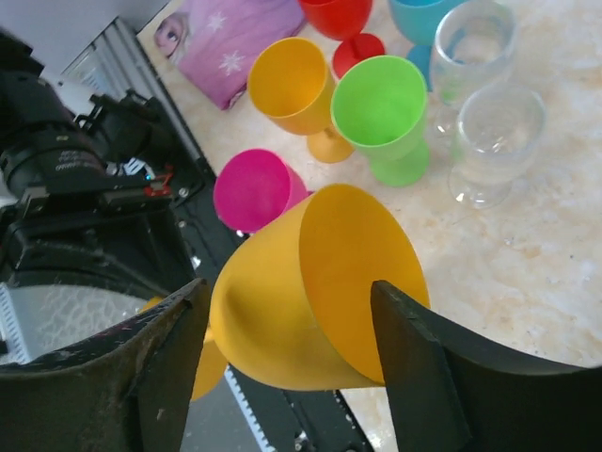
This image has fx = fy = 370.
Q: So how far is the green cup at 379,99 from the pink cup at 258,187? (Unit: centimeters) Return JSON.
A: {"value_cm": 16}
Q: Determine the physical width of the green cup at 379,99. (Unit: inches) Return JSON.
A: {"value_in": 3}
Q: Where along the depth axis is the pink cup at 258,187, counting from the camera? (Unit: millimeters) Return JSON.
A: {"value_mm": 409}
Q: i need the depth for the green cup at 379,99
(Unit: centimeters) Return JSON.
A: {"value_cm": 37}
